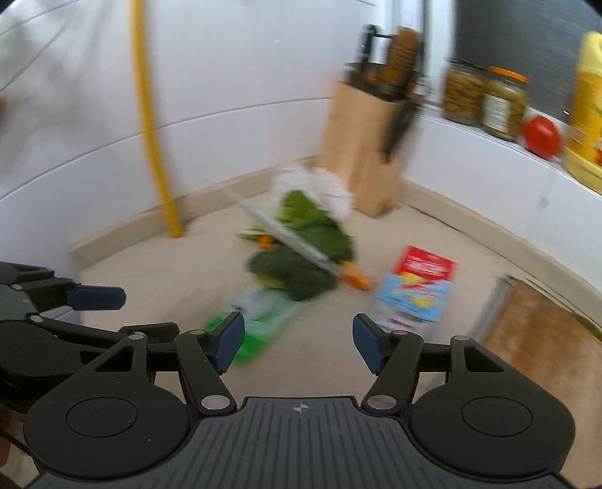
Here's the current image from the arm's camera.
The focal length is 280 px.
the surface at 437,182 depth value ... 45cm
sensor-to-surface at 110,368 distance ... 6cm
the surface at 347,366 depth value ... 25cm
viewer distance to the surface at 238,179 ... 50cm
the surface at 205,138 distance from viewpoint ... 42cm
the surface at 282,119 z distance from camera ... 50cm
